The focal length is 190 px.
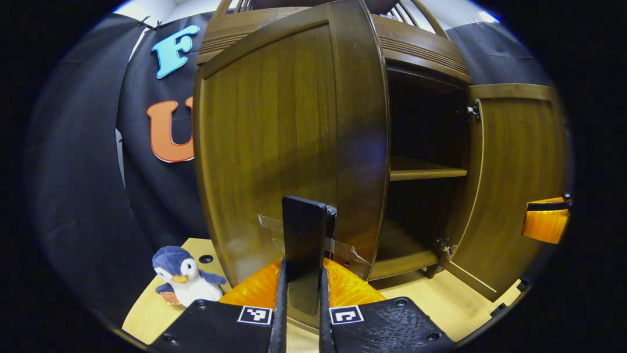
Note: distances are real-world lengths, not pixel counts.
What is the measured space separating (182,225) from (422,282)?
93.6 centimetres

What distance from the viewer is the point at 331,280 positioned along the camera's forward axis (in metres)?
0.100

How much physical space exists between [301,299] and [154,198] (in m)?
0.792

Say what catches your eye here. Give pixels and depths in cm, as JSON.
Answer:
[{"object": "dark upright handle", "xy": [304, 245], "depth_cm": 11.0}, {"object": "small plush penguin", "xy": [185, 276], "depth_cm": 24.7}]

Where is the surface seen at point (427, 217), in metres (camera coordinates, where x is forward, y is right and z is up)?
(0.465, 0.341, -0.136)

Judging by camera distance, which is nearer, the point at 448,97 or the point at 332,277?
the point at 332,277

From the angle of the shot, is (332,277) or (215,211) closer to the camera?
(332,277)

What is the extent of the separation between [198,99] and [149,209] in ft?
2.353

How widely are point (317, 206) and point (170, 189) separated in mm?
747

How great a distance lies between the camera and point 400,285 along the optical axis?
40.5cm

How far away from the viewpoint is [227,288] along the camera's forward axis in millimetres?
373

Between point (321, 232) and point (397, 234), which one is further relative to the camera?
point (397, 234)

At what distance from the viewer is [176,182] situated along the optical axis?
58.1cm

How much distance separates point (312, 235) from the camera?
10.6 centimetres

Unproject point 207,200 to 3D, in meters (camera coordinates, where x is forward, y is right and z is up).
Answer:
(0.249, -0.161, -0.042)

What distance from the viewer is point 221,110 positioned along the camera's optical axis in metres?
0.195

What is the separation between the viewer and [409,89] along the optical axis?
0.345 meters

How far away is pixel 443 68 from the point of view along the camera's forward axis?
224 millimetres
